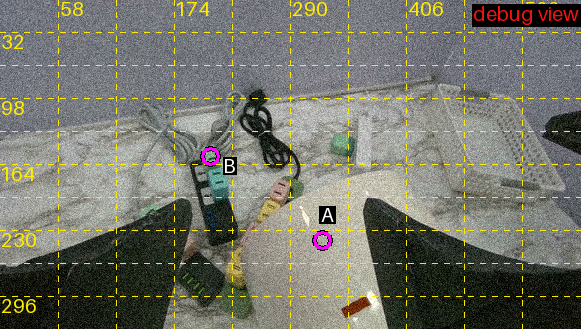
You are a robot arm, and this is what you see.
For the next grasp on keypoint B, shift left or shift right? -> left
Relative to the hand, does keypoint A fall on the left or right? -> right
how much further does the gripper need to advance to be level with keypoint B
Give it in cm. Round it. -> 25 centimeters
